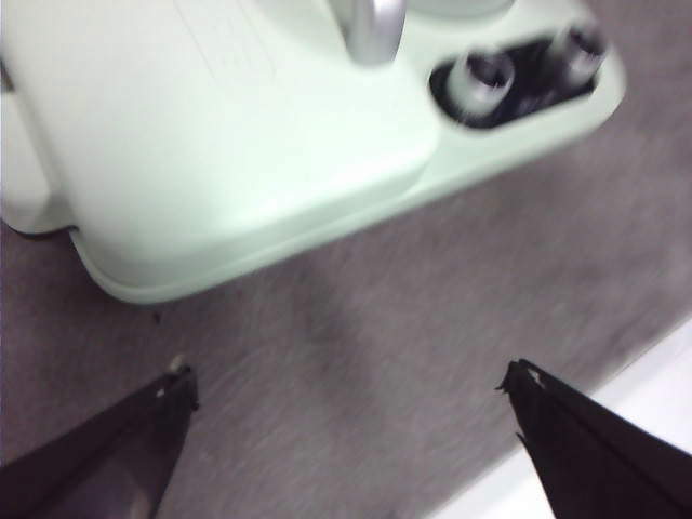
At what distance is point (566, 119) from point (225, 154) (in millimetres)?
218

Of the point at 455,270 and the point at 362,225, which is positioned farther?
the point at 455,270

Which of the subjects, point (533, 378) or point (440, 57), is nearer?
point (533, 378)

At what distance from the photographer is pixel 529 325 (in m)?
0.32

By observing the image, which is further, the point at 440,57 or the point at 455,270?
the point at 455,270

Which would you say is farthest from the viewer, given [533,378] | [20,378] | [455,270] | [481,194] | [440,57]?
[481,194]

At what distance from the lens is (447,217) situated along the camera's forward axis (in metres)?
0.33

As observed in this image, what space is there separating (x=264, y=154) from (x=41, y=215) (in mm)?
86

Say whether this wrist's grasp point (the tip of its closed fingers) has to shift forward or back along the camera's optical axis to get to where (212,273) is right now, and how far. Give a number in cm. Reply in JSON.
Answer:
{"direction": "forward", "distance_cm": 9.1}

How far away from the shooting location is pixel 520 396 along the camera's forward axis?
0.371ft

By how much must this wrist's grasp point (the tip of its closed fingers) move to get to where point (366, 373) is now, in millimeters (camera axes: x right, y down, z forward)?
(6, 34, 154)

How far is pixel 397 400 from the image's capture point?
0.908 ft

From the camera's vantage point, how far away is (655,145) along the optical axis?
414 mm

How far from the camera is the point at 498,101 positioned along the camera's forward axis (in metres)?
0.28

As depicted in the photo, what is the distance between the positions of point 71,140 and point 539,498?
29.3cm

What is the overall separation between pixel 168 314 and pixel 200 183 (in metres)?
0.10

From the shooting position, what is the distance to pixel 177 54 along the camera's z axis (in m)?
0.21

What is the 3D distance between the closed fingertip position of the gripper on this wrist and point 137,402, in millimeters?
50

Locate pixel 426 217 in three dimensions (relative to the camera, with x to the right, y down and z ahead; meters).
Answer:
(0.048, -0.028, 0.325)

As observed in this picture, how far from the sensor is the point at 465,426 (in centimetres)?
28.3

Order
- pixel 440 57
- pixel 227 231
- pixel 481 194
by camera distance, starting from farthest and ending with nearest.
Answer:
pixel 481 194, pixel 440 57, pixel 227 231

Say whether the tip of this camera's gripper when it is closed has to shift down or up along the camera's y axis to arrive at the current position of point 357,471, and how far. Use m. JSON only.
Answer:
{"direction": "down", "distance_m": 0.081}

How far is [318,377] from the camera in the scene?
0.27 metres

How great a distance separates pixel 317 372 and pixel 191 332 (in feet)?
0.23

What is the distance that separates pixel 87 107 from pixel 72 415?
0.14m

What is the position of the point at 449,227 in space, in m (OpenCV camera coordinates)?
(0.063, -0.022, 0.327)

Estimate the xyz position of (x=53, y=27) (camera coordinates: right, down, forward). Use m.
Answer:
(-0.120, -0.093, 0.197)
